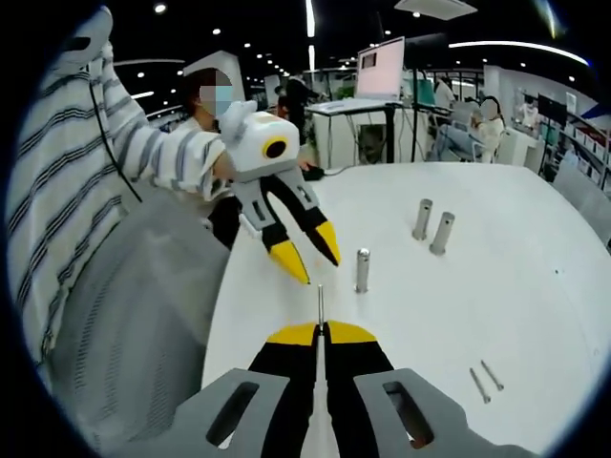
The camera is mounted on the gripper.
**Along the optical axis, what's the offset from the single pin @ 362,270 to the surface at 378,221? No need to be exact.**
13cm.

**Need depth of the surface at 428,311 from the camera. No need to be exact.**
20cm.

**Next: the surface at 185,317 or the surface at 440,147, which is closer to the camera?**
The surface at 185,317.

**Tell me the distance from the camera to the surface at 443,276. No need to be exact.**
23cm.

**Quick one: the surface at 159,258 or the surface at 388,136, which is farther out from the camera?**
The surface at 388,136.

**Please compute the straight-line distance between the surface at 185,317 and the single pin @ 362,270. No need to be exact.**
24cm.

